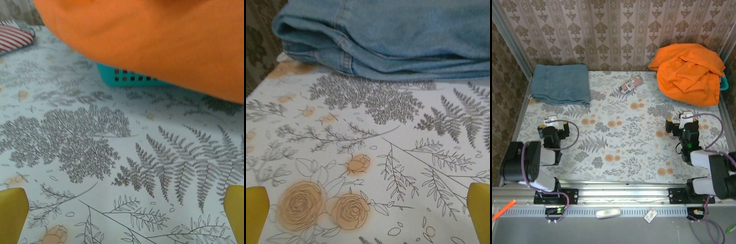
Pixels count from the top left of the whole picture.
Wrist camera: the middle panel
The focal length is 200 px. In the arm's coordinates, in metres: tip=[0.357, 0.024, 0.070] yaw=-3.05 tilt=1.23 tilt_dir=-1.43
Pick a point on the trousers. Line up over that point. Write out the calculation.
Trousers: pixel (401, 35)
Going straight down, the gripper lands at: (377, 230)
Error right in the picture ~ 0.044 m
Error up in the picture ~ 0.197 m
Picture right, in the arm's axes = (cos(yaw), sin(yaw)) = (cos(-3.05), sin(-3.05)) = (-0.996, -0.091)
Picture up, in the arm's axes = (-sin(yaw), cos(yaw)) = (0.091, -0.996)
Move = error right * picture right + error up * picture up = 0.044 * (-0.996, -0.091) + 0.197 * (0.091, -0.996) = (-0.026, -0.200) m
Target = tip + move = (0.357, 0.024) + (-0.026, -0.200) = (0.331, -0.176) m
Distance to move = sqrt((-0.026)**2 + (-0.200)**2) = 0.202 m
Lined up already (within 0.02 m)? 0.202 >= 0.02, so no
